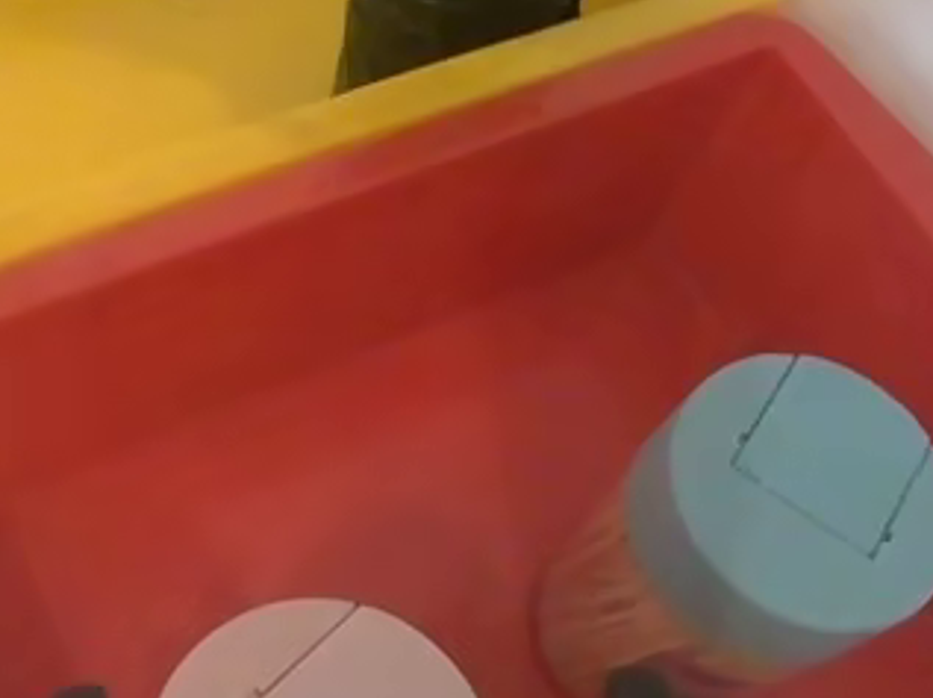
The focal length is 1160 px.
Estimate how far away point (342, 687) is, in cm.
16.2
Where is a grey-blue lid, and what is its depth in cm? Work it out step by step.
Position in the image: (793, 510)
Edge pixels: (685, 624), (902, 407)
Apparent size = sqrt((902 - 685)^2 + (624 - 407)^2) = 307 px
Physical size: about 5.1 cm
Distance from the camera = focal length * physical size / apparent size = 1160 * 5.1 / 307 = 19.3 cm
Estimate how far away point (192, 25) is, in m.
0.315
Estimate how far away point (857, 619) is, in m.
0.177
